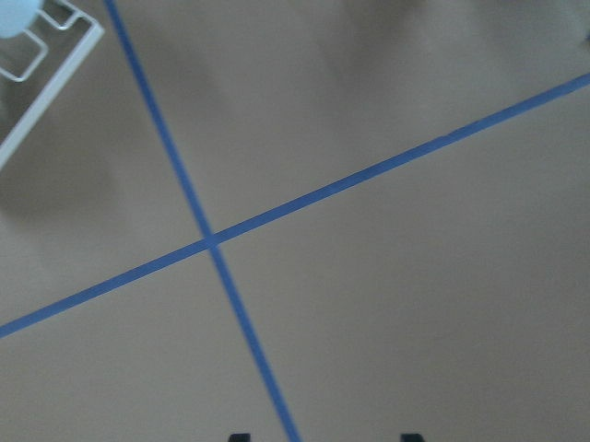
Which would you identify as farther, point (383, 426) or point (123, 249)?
point (123, 249)

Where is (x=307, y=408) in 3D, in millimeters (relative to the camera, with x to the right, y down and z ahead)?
(10, 154, 356)

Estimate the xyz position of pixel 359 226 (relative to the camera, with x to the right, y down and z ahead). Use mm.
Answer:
(56, 3, 376)

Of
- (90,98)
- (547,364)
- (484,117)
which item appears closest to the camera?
(547,364)

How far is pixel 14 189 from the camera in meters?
0.40

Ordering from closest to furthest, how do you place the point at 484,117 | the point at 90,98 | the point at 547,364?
the point at 547,364
the point at 484,117
the point at 90,98

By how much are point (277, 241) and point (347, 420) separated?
0.16 m

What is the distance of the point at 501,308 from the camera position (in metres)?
0.36

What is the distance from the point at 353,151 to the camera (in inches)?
15.26

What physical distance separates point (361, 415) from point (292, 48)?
0.33 meters

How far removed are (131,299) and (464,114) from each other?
340 mm

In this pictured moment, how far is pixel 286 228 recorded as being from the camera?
1.248 feet

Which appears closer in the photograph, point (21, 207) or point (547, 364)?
point (547, 364)

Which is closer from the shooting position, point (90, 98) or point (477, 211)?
point (477, 211)

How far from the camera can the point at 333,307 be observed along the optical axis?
0.37 m

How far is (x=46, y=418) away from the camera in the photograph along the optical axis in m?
0.37

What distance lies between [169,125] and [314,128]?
5.40 inches

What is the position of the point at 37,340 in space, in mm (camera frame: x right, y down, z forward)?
(-230, 104, 380)

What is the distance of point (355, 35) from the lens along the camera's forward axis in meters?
0.41

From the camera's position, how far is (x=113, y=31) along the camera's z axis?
0.42 metres

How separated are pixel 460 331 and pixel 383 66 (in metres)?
0.24

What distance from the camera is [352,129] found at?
39.1 centimetres

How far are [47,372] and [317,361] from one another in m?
0.24
